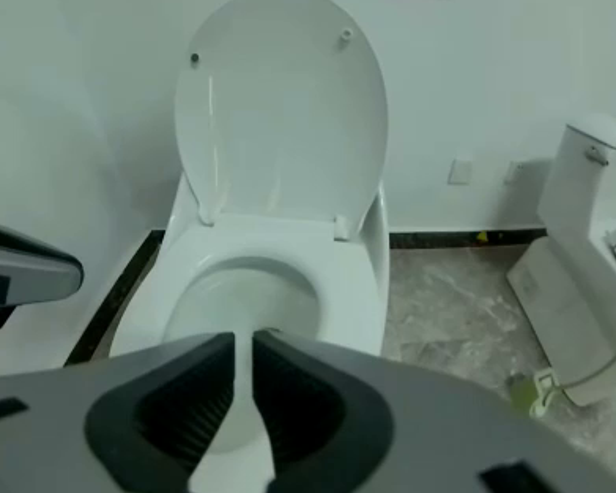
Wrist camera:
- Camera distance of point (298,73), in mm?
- 309mm
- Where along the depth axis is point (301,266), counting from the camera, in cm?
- 38.1cm
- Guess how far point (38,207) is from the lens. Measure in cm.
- 38.4cm
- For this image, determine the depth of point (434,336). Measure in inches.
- 29.4in
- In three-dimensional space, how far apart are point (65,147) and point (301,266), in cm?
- 79.0cm
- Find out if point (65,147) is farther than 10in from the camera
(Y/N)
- Y
